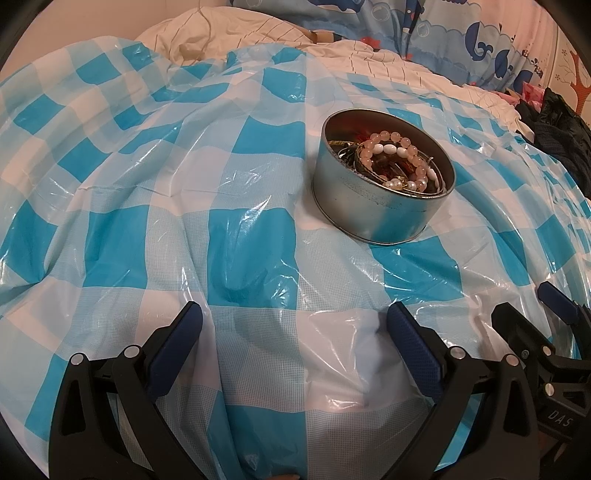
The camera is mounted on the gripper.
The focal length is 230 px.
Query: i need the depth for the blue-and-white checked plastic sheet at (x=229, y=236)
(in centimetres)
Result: 12.1 centimetres
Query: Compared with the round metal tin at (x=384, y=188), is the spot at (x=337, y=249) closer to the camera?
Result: no
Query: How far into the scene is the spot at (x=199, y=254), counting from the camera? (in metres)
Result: 0.117 metres
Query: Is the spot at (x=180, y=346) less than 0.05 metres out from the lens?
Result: no
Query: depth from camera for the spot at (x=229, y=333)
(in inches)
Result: 3.9 inches
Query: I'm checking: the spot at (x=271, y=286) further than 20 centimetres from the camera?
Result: no
